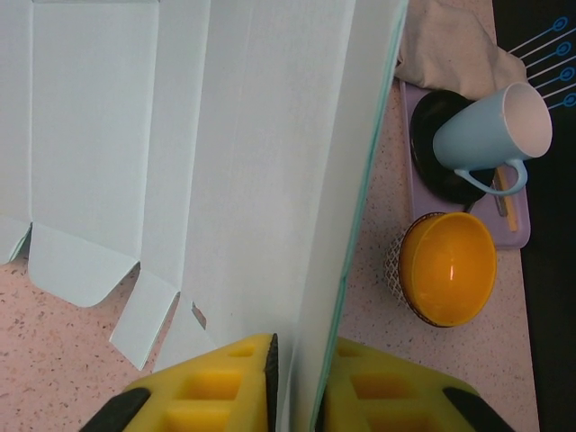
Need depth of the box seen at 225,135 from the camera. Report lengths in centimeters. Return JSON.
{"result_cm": 14.5}
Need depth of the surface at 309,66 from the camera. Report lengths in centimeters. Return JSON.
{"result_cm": 9.7}
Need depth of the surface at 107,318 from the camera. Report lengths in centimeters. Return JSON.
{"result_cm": 27.8}
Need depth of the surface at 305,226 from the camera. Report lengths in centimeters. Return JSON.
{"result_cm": 9.6}
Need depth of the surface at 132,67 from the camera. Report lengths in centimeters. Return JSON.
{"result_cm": 19.7}
